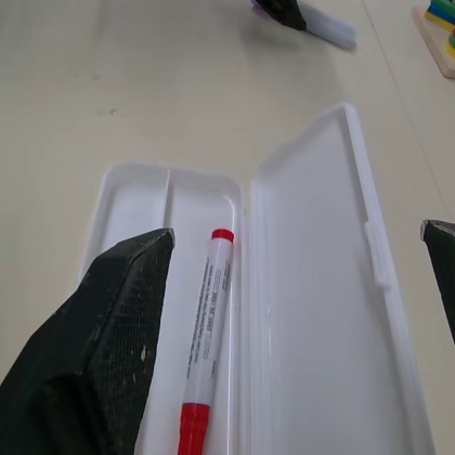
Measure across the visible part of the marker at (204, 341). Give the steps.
Actual span ≈ 1.4 cm
Edge pixels: (191, 340), (219, 344)
Apparent span = √((219 - 191)² + (344 - 340)²) = 28 px
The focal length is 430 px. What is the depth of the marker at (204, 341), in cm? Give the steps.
Depth = focal length · actual span / apparent span = 430 · 1.4 / 28 = 21.5 cm
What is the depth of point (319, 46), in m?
0.422
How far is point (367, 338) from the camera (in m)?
0.155
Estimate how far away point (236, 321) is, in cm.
23.2
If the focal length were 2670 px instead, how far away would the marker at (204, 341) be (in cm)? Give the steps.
Depth = focal length · actual span / apparent span = 2670 · 1.4 / 28 = 133.5 cm
